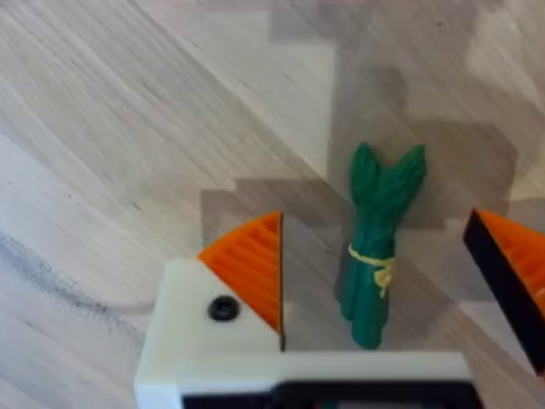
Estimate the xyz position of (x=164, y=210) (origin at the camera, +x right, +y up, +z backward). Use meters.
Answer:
(-0.056, -0.003, -0.216)

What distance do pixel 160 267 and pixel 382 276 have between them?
0.118 m

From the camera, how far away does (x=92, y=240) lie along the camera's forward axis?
22.3 centimetres

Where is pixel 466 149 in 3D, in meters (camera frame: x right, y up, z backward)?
(0.093, 0.027, -0.199)

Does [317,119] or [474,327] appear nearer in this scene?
[317,119]

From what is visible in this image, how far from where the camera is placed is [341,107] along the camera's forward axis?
0.638 feet

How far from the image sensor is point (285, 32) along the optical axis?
184 mm

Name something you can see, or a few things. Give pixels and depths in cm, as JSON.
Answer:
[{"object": "vegetable", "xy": [378, 256], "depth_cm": 19.7}]

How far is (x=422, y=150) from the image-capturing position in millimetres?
188

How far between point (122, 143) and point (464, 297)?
19.9 centimetres

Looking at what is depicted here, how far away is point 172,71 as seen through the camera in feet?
0.628

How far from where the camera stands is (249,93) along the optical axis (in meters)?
0.194

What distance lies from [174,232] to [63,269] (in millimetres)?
68

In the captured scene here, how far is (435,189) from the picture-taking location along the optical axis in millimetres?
207

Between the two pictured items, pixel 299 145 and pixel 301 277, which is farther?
pixel 301 277

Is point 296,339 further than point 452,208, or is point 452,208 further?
point 296,339

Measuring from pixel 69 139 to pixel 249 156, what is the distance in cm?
8.8

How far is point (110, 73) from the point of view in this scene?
0.193 metres
